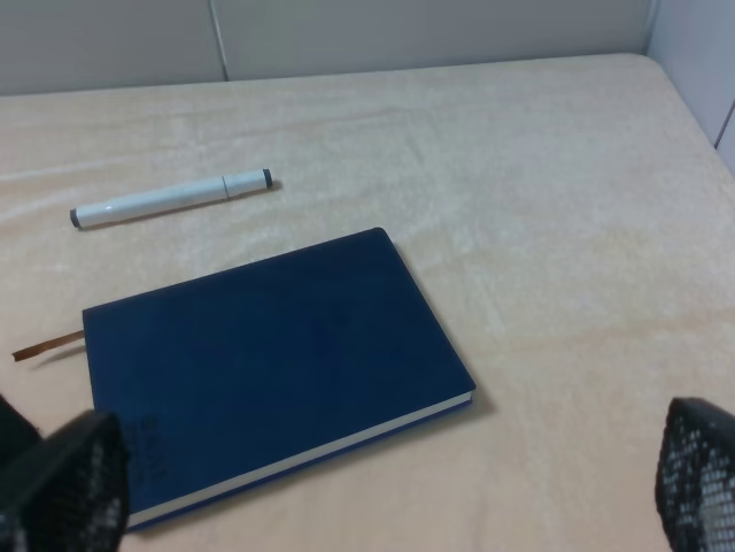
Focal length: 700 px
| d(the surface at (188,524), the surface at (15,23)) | 44.7 centimeters. |
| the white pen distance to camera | 52.4 centimeters. |
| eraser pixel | No eraser in this image. |
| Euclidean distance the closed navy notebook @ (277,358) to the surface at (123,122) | 30.2 centimeters. |
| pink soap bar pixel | Not in view. |
